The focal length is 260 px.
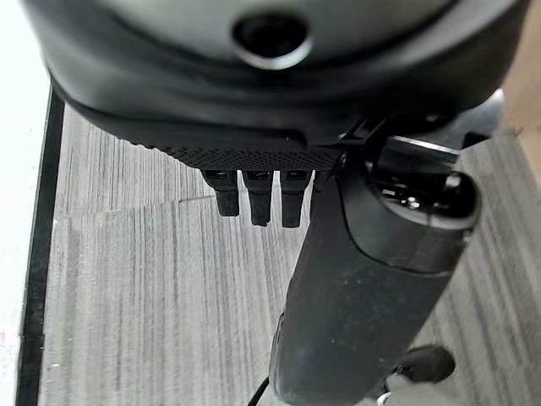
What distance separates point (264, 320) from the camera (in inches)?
18.68

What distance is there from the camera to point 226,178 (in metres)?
0.113

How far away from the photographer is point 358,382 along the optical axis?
0.295 ft

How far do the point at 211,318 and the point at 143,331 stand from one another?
0.129 meters

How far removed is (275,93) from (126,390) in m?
0.593

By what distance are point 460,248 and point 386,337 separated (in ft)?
0.114

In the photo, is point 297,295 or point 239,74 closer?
point 239,74

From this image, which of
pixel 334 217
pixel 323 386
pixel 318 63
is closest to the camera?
pixel 318 63

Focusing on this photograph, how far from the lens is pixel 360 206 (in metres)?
0.054

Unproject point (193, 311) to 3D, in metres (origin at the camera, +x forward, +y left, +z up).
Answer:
(0.483, 0.167, -0.186)

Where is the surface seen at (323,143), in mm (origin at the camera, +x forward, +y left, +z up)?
(56, -9, 15)

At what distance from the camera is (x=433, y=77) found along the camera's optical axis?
1.85 inches

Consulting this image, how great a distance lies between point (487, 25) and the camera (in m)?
0.040

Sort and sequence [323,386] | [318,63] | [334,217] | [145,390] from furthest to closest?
[145,390]
[323,386]
[334,217]
[318,63]

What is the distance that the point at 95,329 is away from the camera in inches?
18.80

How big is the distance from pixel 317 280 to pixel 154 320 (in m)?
0.512

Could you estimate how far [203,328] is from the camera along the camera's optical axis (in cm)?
47.5

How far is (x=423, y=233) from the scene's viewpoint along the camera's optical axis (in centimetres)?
5.1

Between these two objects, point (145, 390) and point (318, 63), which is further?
point (145, 390)

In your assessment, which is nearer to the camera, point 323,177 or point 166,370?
point 323,177

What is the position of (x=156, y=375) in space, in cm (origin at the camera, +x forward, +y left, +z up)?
(45.8, 22.4, -29.0)

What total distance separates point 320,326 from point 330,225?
35mm

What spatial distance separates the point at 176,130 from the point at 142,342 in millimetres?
539
